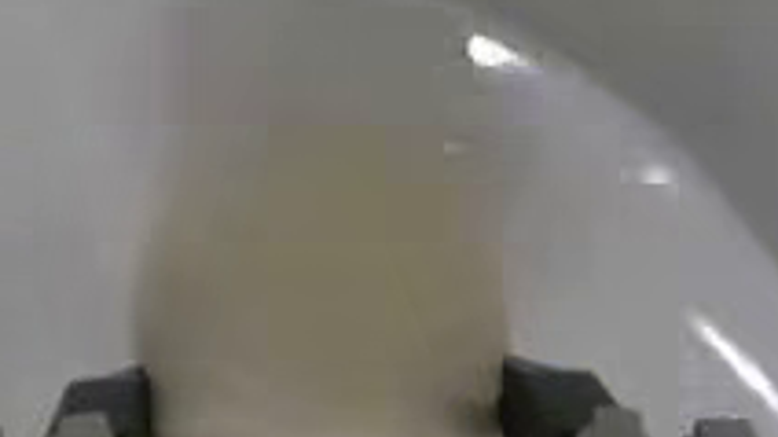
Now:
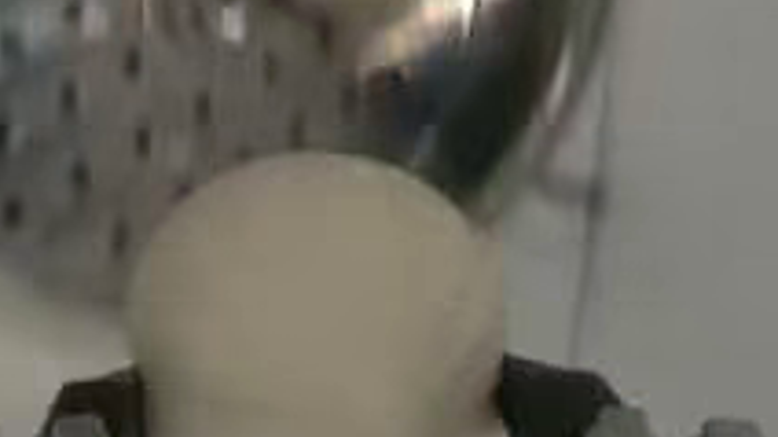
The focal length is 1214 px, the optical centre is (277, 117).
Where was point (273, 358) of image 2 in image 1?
moved
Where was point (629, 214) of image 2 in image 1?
out of view
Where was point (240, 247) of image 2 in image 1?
moved
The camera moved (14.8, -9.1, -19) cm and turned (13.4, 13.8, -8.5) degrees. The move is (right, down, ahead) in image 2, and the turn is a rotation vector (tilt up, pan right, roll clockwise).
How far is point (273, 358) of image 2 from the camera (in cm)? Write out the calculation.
Same point in image 1: it moved, so can't triangulate
Depth by eye ≈ 21.3 cm
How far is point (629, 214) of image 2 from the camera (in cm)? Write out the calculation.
Same point in image 1: out of view, so can't triangulate
Depth by eye ≈ 65.5 cm
